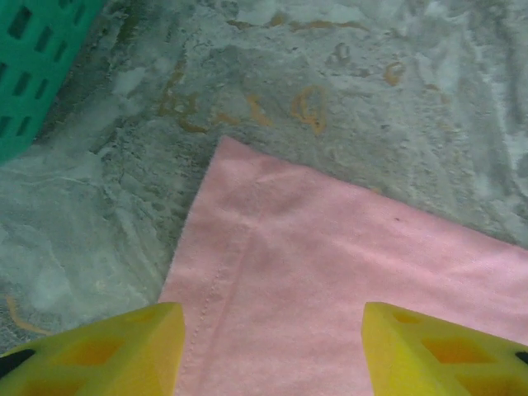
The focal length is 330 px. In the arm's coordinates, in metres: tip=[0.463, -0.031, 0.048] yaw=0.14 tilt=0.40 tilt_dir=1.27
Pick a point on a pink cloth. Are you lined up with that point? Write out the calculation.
Pink cloth: pixel (285, 251)
Where the gripper would land: (259, 286)
Error right in the picture ≈ 0.009 m
Error up in the picture ≈ 0.013 m
Picture right, in the arm's axes = (cos(yaw), sin(yaw)) = (cos(0.14), sin(0.14)) = (0.990, 0.140)
Picture up, in the arm's axes = (-sin(yaw), cos(yaw)) = (-0.140, 0.990)
Move = error right · picture right + error up · picture up = 0.009 · (0.990, 0.140) + 0.013 · (-0.140, 0.990) = (0.007, 0.014) m
Goal = tip + move = (0.463, -0.031) + (0.007, 0.014) = (0.470, -0.017) m
Distance to move = √(0.007² + 0.014²) = 0.016 m
Lined up (within 0.02 m)? 0.016 < 0.02, so yes
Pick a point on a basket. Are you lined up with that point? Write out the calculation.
Basket: pixel (43, 32)
Where the gripper would land: (259, 286)
Error right in the picture ≈ -0.058 m
Error up in the picture ≈ 0.077 m
Picture right, in the arm's axes = (cos(yaw), sin(yaw)) = (cos(0.14), sin(0.14)) = (0.990, 0.140)
Picture up, in the arm's axes = (-sin(yaw), cos(yaw)) = (-0.140, 0.990)
Move = error right · picture right + error up · picture up = -0.058 · (0.990, 0.140) + 0.077 · (-0.140, 0.990) = (-0.068, 0.068) m
Goal = tip + move = (0.463, -0.031) + (-0.068, 0.068) = (0.395, 0.037) m
Distance to move = √((-0.068)² + 0.068²) = 0.096 m
Lined up (within 0.02 m)? 0.096 ≥ 0.02, so no
